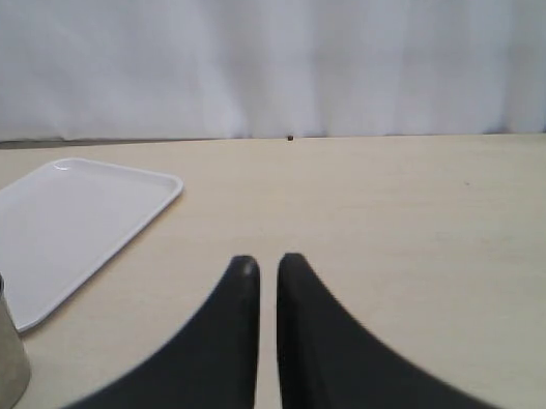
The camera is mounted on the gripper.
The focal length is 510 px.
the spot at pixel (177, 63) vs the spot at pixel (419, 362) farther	spot at pixel (177, 63)
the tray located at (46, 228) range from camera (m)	0.53
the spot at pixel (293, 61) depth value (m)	0.64
